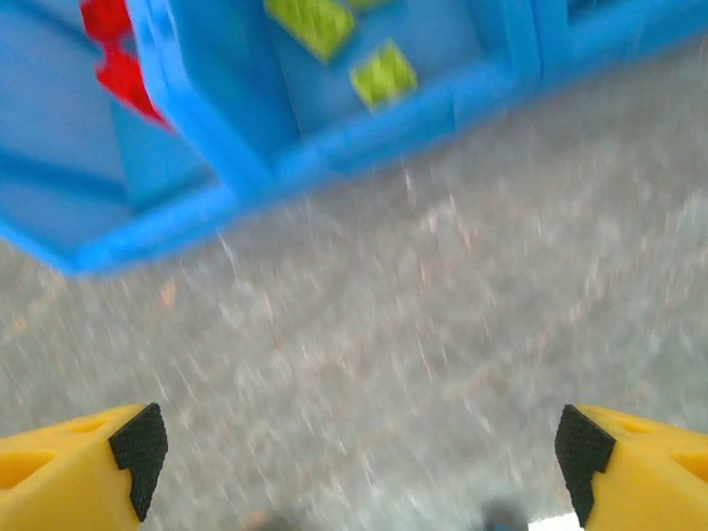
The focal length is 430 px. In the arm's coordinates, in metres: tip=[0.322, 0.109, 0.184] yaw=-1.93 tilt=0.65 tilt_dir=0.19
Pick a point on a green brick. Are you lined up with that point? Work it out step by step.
Green brick: pixel (387, 76)
Going straight down, the gripper lands at: (465, 348)
Offset right in the image ≈ -0.038 m
Offset up in the image ≈ 0.157 m
Image right, in the arm's axes = (cos(yaw), sin(yaw)) = (cos(-1.93), sin(-1.93)) = (-0.352, -0.936)
Image up, in the arm's axes = (-sin(yaw), cos(yaw)) = (0.936, -0.352)
Move = offset right × image right + offset up × image up = -0.038 × (-0.352, -0.936) + 0.157 × (0.936, -0.352) = (0.160, -0.020) m
New position = tip + move = (0.322, 0.109) + (0.160, -0.020) = (0.482, 0.089) m
Distance to move = √(0.160² + (-0.020)²) = 0.161 m
Lined up (within 0.02 m)? 0.161 ≥ 0.02, so no
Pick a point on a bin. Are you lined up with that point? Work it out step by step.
Bin: pixel (583, 33)
Going straight down, the gripper lands at: (465, 348)
Offset right in the image ≈ 0.061 m
Offset up in the image ≈ 0.142 m
Image right, in the arm's axes = (cos(yaw), sin(yaw)) = (cos(-1.93), sin(-1.93)) = (-0.352, -0.936)
Image up, in the arm's axes = (-sin(yaw), cos(yaw)) = (0.936, -0.352)
Move = offset right × image right + offset up × image up = 0.061 × (-0.352, -0.936) + 0.142 × (0.936, -0.352) = (0.111, -0.107) m
New position = tip + move = (0.322, 0.109) + (0.111, -0.107) = (0.433, 0.002) m
Distance to move = √(0.111² + (-0.107)²) = 0.154 m
Lined up (within 0.02 m)? 0.154 ≥ 0.02, so no
